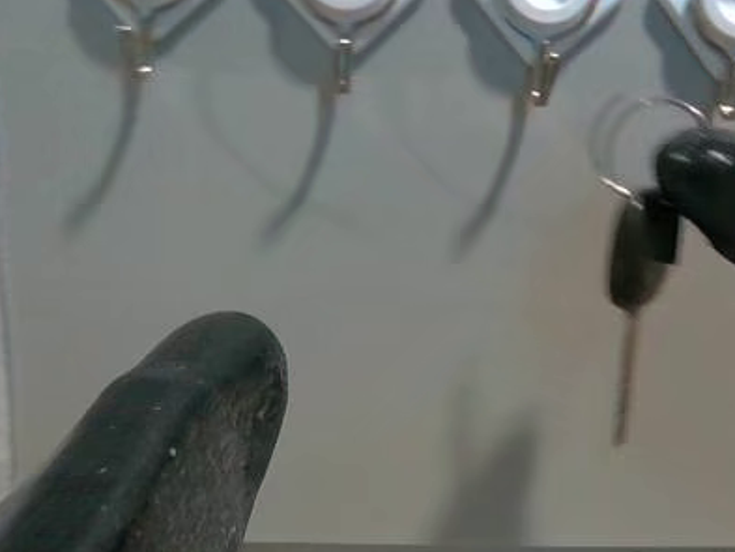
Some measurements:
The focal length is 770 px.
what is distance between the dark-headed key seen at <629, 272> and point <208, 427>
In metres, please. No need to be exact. 0.17 metres.
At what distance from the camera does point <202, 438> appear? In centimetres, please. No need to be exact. 7 centimetres.
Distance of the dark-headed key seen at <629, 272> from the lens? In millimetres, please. 221 millimetres.
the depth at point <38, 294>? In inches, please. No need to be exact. 10 inches.
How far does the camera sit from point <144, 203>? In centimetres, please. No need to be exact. 25 centimetres.
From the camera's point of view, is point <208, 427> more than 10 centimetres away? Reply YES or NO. NO.
